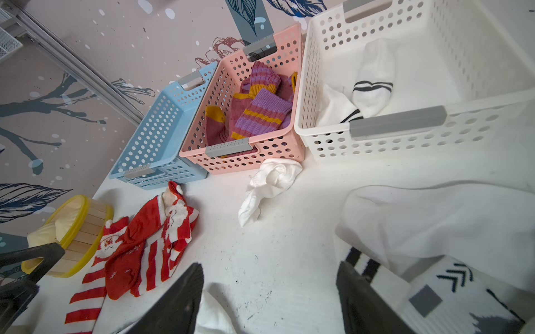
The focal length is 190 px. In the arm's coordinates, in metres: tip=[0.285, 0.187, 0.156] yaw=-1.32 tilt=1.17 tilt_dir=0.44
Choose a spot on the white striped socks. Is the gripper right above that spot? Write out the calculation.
White striped socks: pixel (434, 220)
Where the gripper would land: (324, 300)
Offset right in the picture: about 0.122 m
Offset up in the picture: about 0.058 m
Picture right, in the arm's axes = (cos(yaw), sin(yaw)) = (cos(-1.32), sin(-1.32)) = (0.248, -0.969)
Picture up, in the arm's axes = (-sin(yaw), cos(yaw)) = (0.969, 0.248)
Move = offset right * picture right + offset up * picture up = 0.122 * (0.248, -0.969) + 0.058 * (0.969, 0.248) = (0.086, -0.104) m
Goal = tip + move = (0.285, 0.187) + (0.086, -0.104) = (0.371, 0.083) m
Distance to move = sqrt(0.086^2 + (-0.104)^2) = 0.135 m
Lined up (within 0.02 m)? 0.135 >= 0.02, so no
